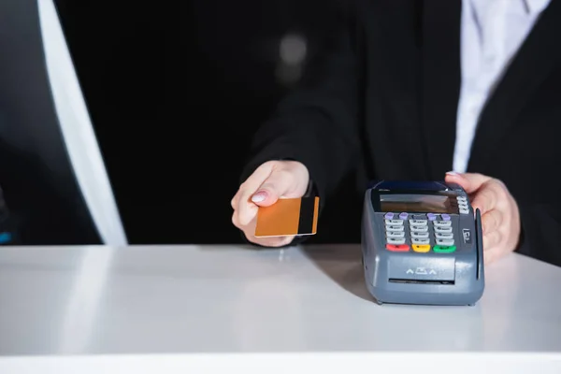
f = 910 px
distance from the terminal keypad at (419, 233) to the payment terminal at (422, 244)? My estimate is 1.6 centimetres.
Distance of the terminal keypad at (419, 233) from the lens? The camera is 85.2 centimetres from the terminal keypad at (419, 233).
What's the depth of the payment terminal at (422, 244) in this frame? About 83.9 centimetres from the camera.
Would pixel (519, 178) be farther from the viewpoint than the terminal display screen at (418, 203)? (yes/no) yes
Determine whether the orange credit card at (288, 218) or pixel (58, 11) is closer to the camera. It looks like the orange credit card at (288, 218) is nearer.
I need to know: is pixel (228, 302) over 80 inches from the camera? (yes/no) no
